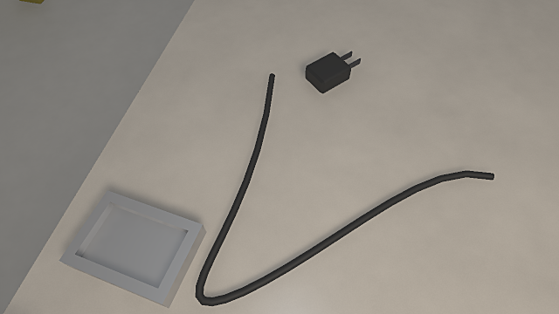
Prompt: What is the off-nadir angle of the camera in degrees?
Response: 32

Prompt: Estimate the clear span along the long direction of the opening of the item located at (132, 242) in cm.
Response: 6.7

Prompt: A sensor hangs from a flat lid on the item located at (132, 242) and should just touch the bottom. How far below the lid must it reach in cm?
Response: 0.8

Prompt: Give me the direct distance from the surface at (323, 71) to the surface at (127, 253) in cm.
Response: 23.0

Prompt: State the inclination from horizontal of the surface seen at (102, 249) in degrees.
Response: 0

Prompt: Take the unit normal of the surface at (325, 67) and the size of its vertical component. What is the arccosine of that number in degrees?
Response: 0

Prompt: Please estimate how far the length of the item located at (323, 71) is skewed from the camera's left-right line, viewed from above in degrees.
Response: 35

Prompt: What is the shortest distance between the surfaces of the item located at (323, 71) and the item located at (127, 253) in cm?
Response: 16.9

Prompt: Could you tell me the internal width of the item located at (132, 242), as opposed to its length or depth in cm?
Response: 4.3

